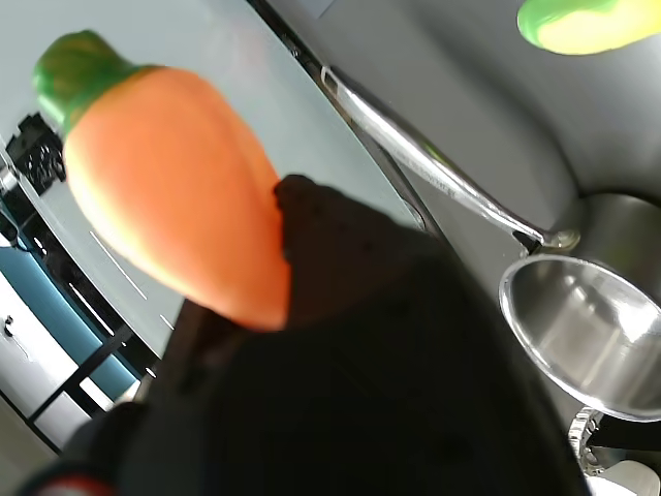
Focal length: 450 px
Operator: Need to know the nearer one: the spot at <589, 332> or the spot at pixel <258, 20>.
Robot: the spot at <589, 332>
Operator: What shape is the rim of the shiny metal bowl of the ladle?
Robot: The rim is round.
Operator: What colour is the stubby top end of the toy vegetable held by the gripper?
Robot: The top end is green.
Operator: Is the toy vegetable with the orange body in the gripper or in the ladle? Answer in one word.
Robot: Gripper
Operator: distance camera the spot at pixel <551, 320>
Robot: about 40 centimeters
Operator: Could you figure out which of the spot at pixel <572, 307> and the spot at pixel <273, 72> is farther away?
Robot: the spot at pixel <273, 72>
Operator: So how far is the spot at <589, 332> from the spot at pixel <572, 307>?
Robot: about 4 centimeters
